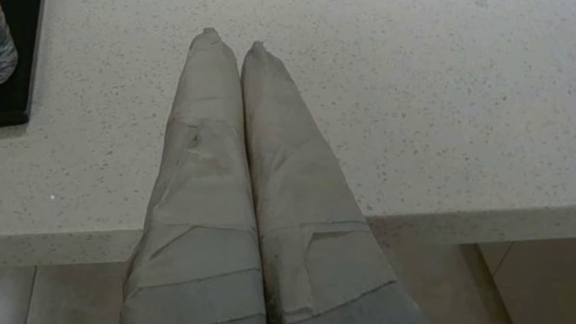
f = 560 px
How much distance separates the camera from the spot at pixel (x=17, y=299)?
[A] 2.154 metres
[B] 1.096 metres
[B] 1.096 metres
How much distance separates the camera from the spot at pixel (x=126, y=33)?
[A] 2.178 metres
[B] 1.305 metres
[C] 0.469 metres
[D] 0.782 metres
[C] 0.469 metres
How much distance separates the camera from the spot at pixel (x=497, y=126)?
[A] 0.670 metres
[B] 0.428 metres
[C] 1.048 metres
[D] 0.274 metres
[B] 0.428 metres
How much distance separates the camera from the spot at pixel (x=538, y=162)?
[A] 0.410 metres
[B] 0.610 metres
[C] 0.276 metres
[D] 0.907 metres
[A] 0.410 metres
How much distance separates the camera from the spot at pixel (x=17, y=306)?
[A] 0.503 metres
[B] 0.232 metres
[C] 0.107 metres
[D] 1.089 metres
[D] 1.089 metres
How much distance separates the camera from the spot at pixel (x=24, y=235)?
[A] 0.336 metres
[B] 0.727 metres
[A] 0.336 metres
